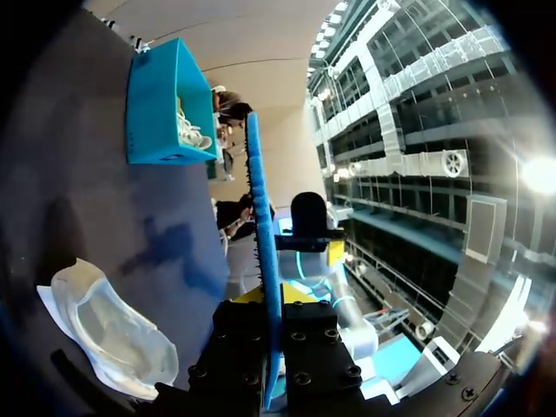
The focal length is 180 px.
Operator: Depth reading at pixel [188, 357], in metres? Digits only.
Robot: 0.35
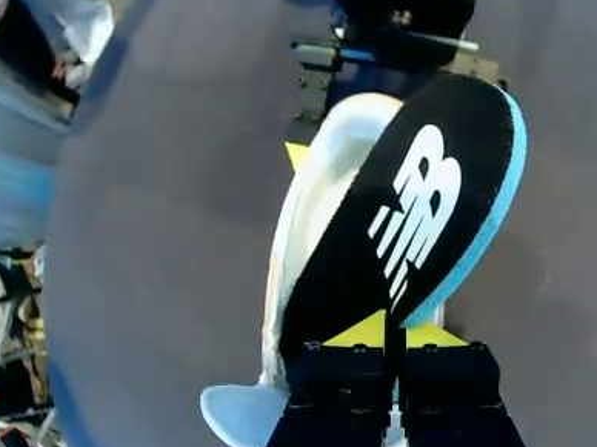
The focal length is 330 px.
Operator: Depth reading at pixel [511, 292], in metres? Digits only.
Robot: 0.21
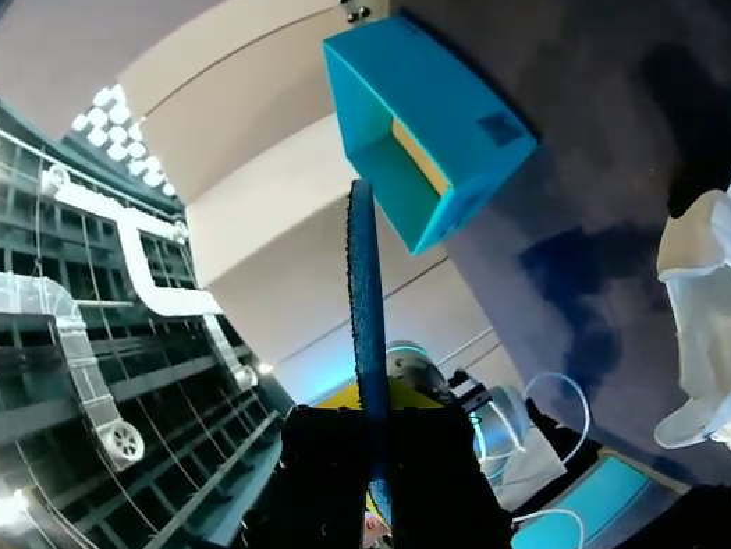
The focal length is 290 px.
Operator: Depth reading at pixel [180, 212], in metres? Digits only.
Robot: 5.70
